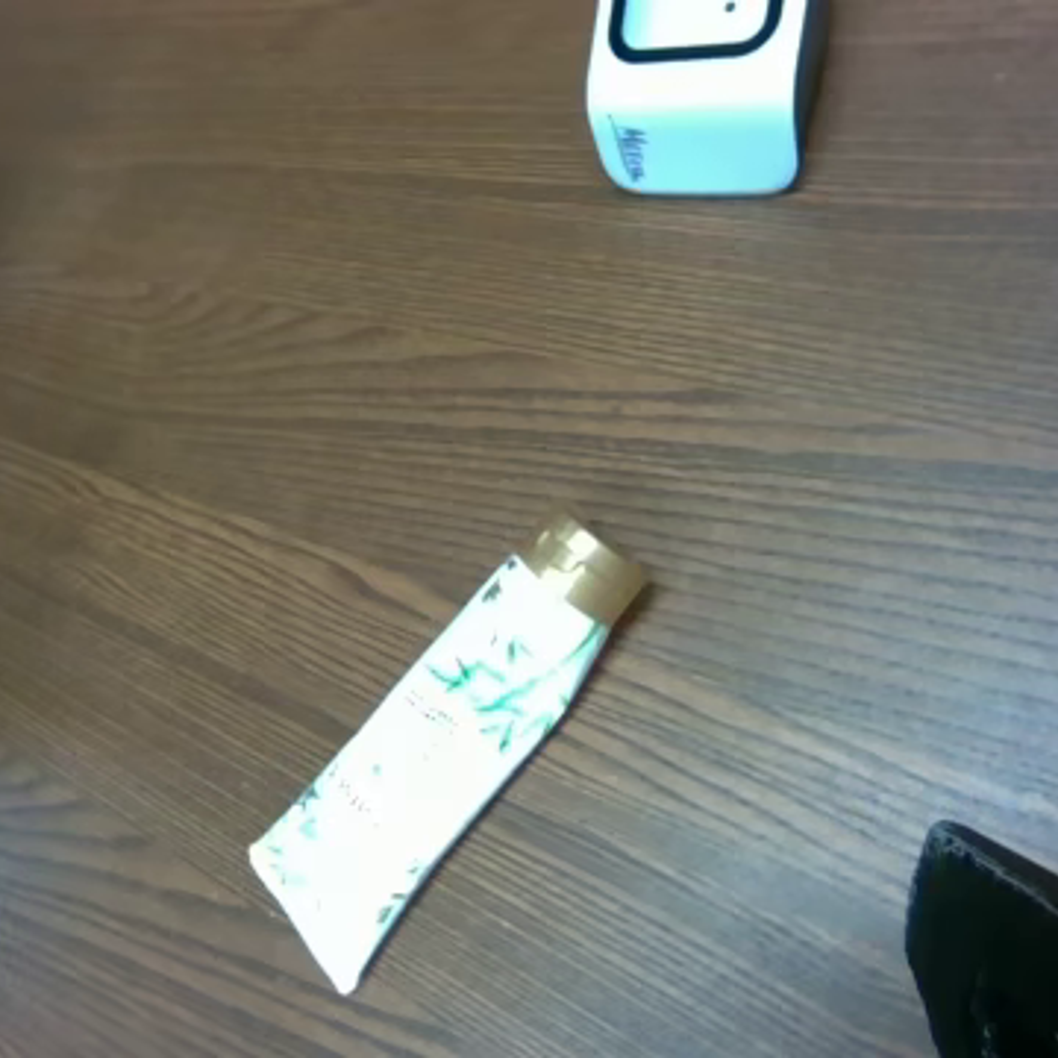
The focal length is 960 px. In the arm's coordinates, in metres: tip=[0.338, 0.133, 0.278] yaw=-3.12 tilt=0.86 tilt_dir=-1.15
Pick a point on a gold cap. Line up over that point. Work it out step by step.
Gold cap: pixel (601, 583)
Where the gripper would land: (775, 874)
Gap right in the picture ≈ -0.050 m
Gap up in the picture ≈ 0.106 m
Picture right, in the arm's axes = (cos(yaw), sin(yaw)) = (cos(-3.12), sin(-3.12)) = (-1.000, -0.022)
Picture up, in the arm's axes = (-sin(yaw), cos(yaw)) = (0.022, -1.000)
Move = gap right · picture right + gap up · picture up = -0.050 · (-1.000, -0.022) + 0.106 · (0.022, -1.000) = (0.052, -0.105) m
Target = tip + move = (0.338, 0.133) + (0.052, -0.105) = (0.390, 0.028) m
Length of the move = √(0.052² + (-0.105)²) = 0.117 m
Lined up to begin with (within 0.02 m)? 0.117 ≥ 0.02, so no
